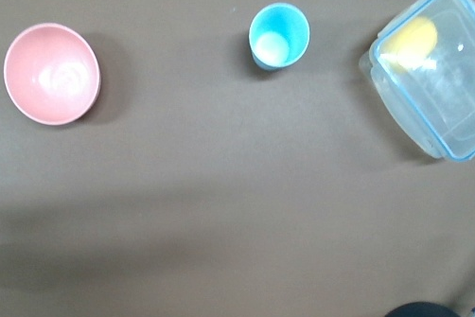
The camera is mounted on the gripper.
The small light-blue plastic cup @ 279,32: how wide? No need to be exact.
~8 cm.
